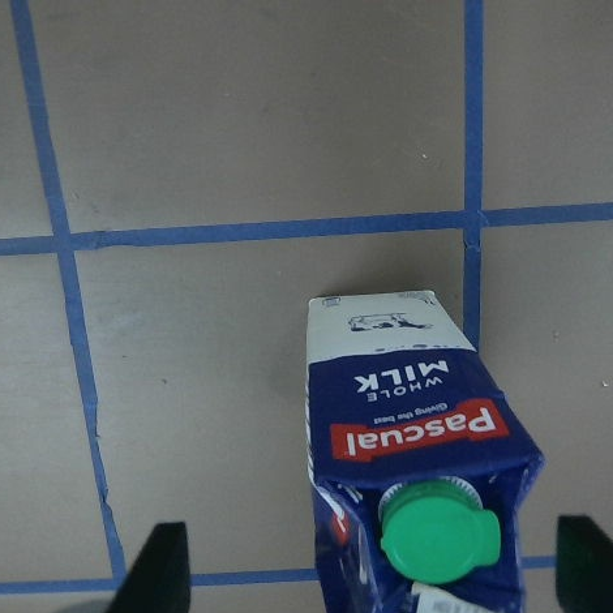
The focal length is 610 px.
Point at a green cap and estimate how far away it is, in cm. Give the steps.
Position in the image: (438, 531)
Edge pixels: (382, 532), (500, 532)
Apparent span = 500 − 382 = 118 px
Real span ≈ 3.5 cm
Depth = focal length × real span / apparent span = 610 × 3.5 / 118 = 18.1 cm
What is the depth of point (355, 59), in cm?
32.4
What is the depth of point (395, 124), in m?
0.334
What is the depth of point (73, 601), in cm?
42.6
